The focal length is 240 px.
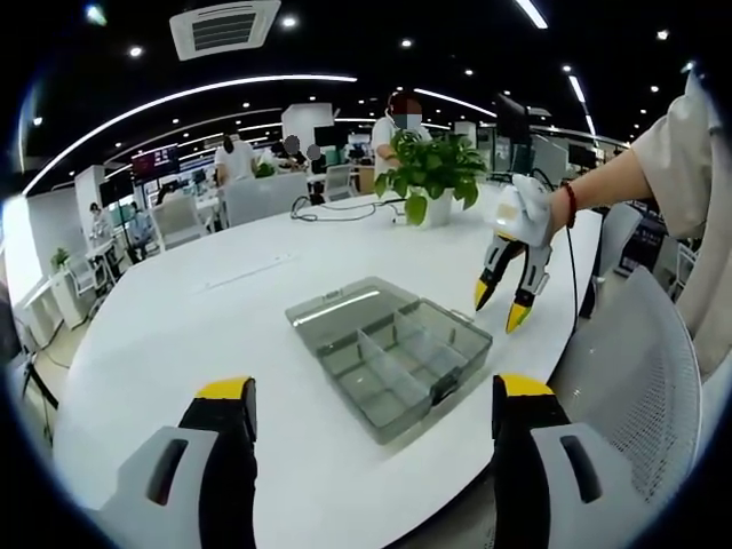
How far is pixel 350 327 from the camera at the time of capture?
297mm

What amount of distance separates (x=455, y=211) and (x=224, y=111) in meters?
5.691

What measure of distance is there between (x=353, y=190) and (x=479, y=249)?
3.256 metres

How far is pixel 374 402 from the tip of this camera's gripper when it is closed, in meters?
0.137

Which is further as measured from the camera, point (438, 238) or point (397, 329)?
point (438, 238)

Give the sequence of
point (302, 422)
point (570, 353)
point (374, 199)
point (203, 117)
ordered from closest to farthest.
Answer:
1. point (302, 422)
2. point (570, 353)
3. point (374, 199)
4. point (203, 117)

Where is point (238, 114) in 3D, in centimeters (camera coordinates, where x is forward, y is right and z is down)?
(409.5, -312.9, -372.4)

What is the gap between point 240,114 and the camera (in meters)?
4.139

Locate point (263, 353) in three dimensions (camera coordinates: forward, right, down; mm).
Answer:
(297, -150, 111)

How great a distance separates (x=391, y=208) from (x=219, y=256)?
703 millimetres

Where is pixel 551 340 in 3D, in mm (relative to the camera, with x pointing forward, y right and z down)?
(269, 261, 97)

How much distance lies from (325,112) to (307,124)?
53.2 cm

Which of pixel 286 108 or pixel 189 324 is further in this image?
pixel 286 108

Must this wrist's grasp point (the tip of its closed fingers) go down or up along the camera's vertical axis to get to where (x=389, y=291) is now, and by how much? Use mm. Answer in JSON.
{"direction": "up", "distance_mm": 32}

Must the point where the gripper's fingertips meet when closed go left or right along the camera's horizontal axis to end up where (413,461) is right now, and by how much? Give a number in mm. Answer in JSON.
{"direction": "right", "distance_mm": 34}

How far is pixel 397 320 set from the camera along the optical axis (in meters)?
0.288

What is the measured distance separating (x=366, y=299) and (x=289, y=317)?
0.115 m

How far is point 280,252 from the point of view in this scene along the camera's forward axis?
0.635 meters

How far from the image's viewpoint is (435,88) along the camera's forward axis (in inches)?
160.39

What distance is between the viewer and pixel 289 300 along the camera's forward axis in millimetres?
417

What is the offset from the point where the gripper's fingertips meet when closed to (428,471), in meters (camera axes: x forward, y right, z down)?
(0.038, 0.046, 0.115)

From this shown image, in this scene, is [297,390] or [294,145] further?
[294,145]

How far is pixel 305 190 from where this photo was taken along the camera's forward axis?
4.040ft

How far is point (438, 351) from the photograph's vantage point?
23.8cm

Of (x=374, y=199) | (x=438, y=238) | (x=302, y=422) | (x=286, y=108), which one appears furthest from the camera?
(x=286, y=108)

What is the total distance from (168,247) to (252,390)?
218.6cm

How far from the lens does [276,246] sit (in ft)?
2.233
